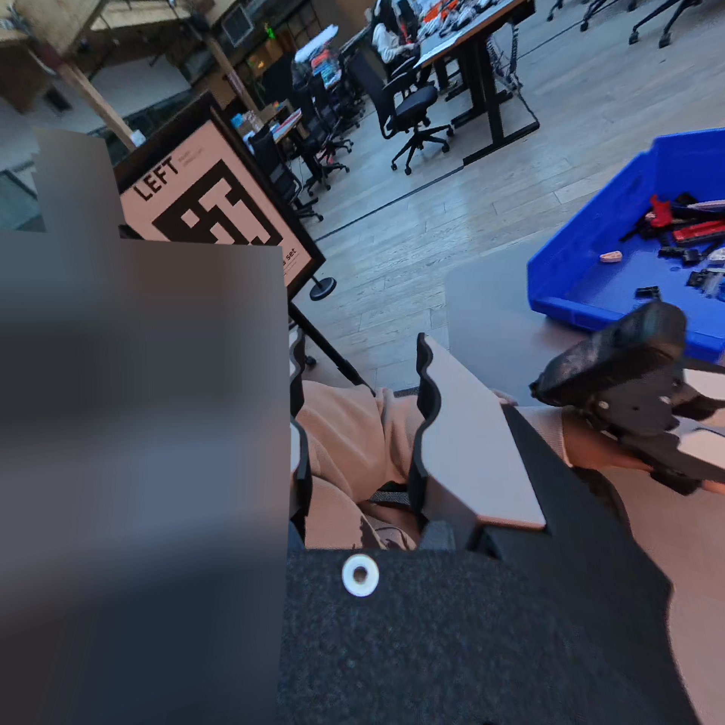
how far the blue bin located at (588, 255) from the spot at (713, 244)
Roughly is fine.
About 13 centimetres.
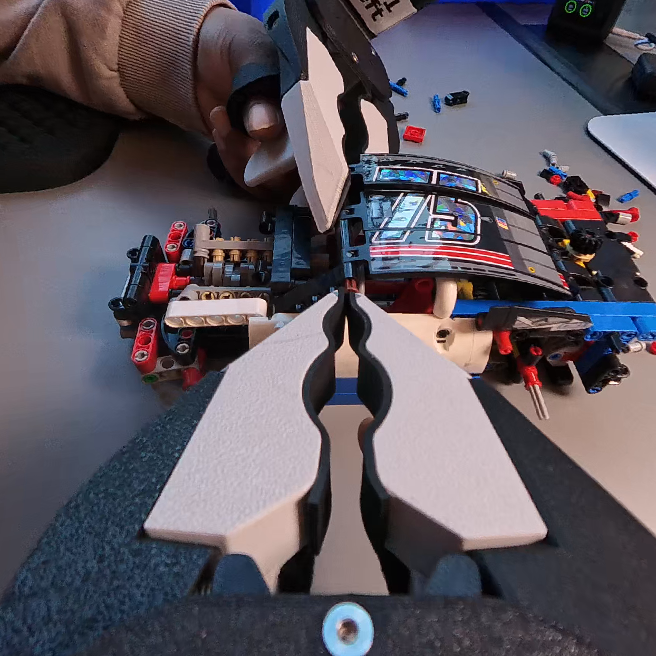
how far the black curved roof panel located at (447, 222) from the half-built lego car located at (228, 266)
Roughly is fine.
About 10 centimetres.
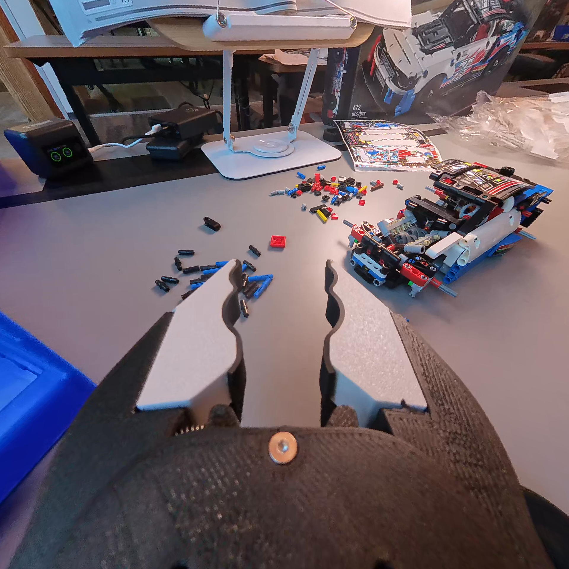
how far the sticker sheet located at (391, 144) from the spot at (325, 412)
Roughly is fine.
About 47 centimetres.
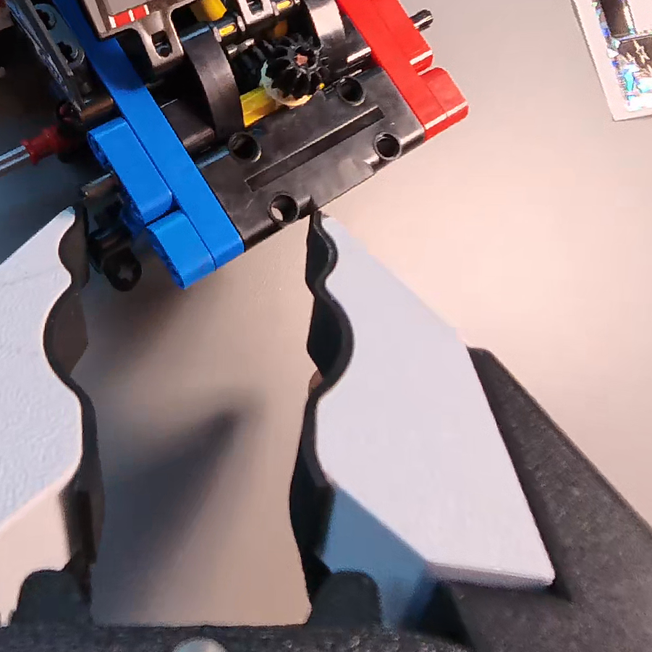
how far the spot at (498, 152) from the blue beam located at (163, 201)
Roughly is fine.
About 14 centimetres.
